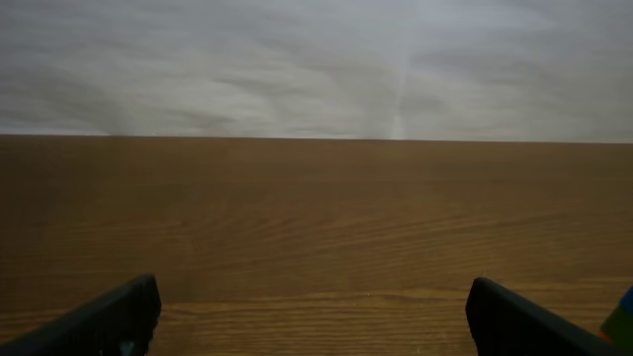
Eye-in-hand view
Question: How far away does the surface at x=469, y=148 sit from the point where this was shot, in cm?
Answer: Estimated at 64.7 cm.

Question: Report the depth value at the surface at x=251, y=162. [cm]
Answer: Its depth is about 53.2 cm.

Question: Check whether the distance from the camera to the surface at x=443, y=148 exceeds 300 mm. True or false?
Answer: True

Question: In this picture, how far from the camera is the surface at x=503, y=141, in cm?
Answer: The depth is 69.4 cm.

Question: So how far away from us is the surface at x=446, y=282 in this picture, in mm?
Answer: The surface at x=446, y=282 sits about 331 mm away.

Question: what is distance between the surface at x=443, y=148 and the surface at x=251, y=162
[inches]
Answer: ~14.9 in

